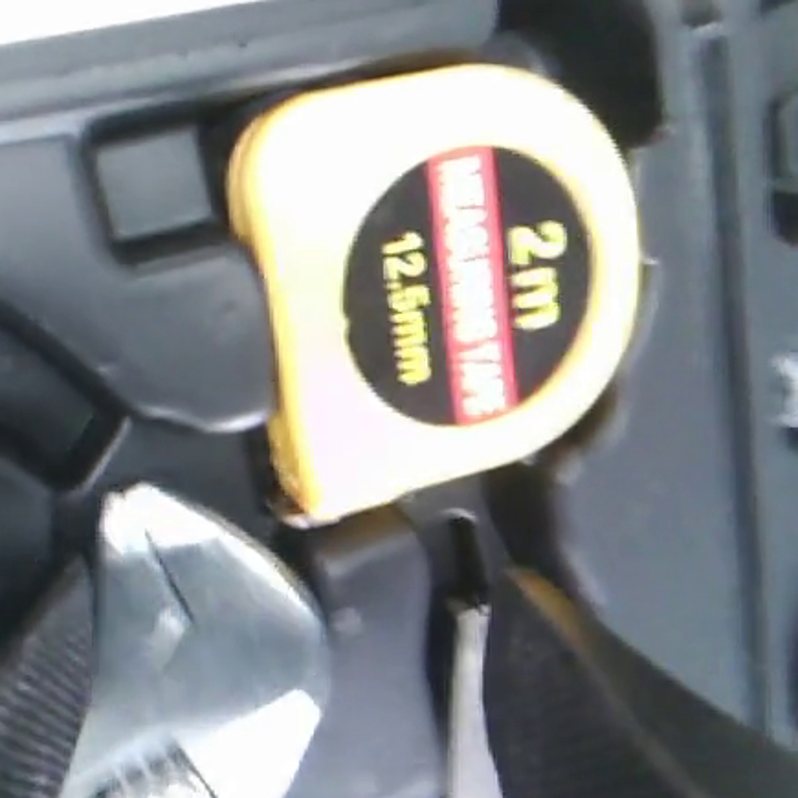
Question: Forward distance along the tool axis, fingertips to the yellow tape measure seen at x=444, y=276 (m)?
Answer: 0.033m

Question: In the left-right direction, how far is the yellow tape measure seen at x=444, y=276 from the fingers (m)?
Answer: 0.025m to the right

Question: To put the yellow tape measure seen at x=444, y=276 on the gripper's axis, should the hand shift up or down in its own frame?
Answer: up

